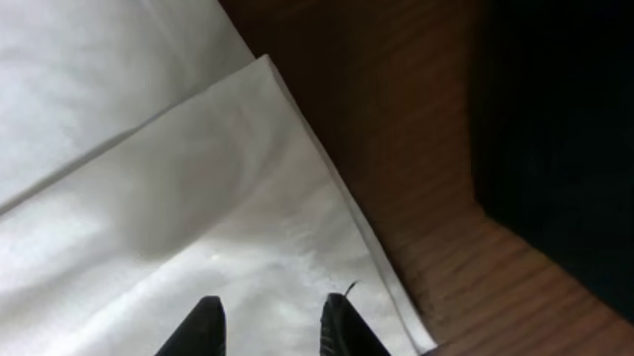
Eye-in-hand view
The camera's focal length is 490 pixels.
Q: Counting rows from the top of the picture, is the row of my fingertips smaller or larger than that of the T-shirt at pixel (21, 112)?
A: The row number is larger for the fingertips.
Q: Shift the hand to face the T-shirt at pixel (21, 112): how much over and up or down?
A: Jog 79 mm left and 20 mm up.
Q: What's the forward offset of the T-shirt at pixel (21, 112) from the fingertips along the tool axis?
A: Around 71 mm to go.
